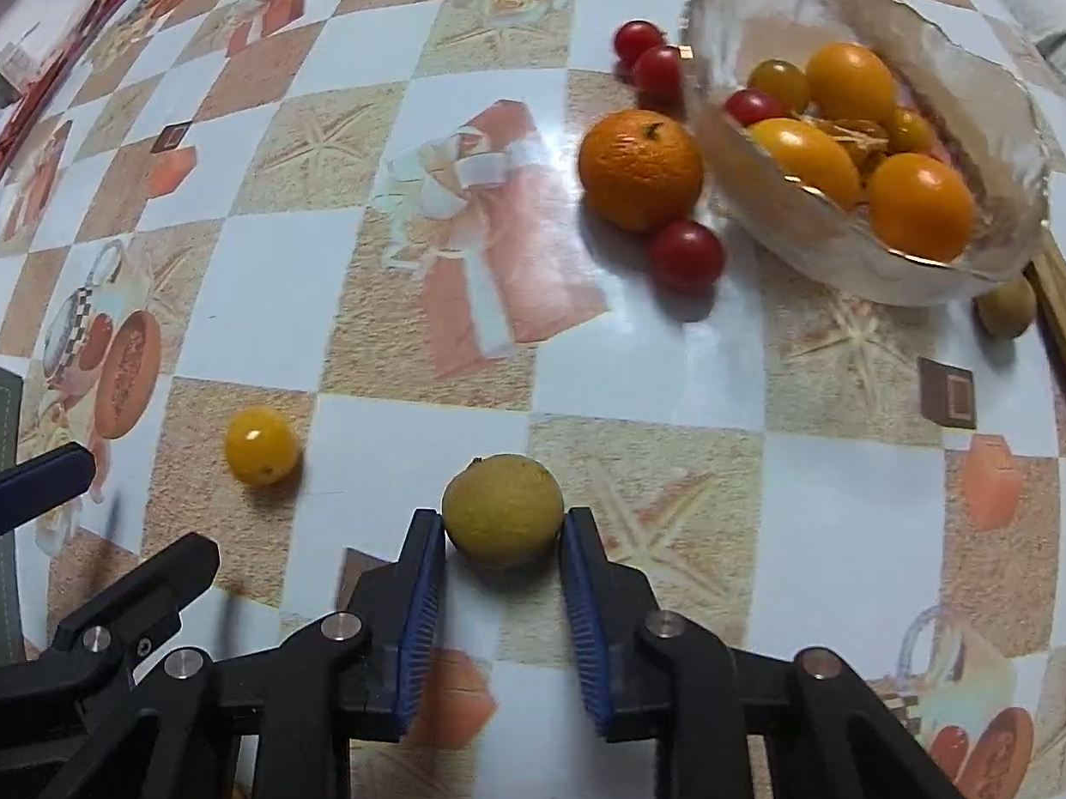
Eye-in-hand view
the dull yellow-green round fruit at pixel (505, 506) width, estimated (cm) = 3
viewer distance to the red cherry tomato at pixel (686, 255) (cm) = 13
